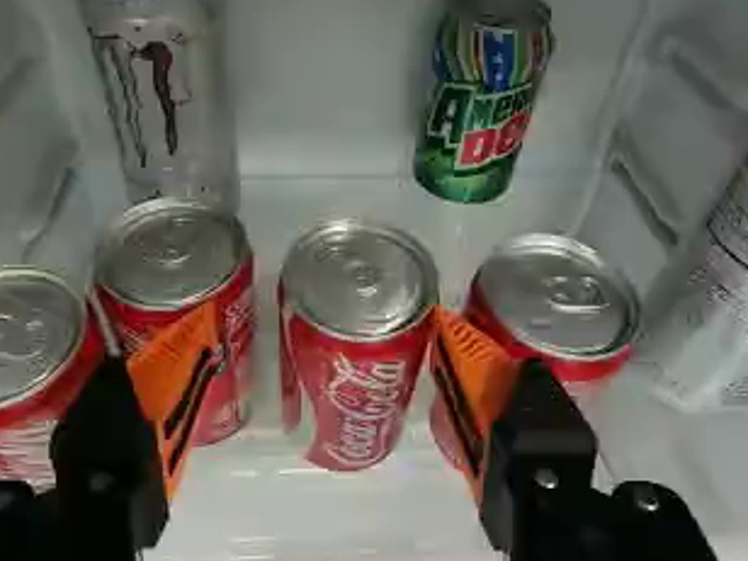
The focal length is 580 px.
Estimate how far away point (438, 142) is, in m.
0.351
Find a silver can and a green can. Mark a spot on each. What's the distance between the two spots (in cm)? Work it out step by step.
Silver can: pixel (159, 88), depth ≈ 27.3 cm
Green can: pixel (486, 98), depth ≈ 32.0 cm
Gap across the image ≈ 16.8 cm
Depth gap = 32.0 − 27.3 = 4.7 cm
Straight-line distance = √(gap across the image² + depth gap²) = √(16.8² + 4.7²) = 17.4 cm
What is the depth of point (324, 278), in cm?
19.6
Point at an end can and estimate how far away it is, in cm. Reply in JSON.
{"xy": [1, 384], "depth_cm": 17.0}
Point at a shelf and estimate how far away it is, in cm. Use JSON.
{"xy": [312, 537], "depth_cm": 23.9}
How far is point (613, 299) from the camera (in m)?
0.199
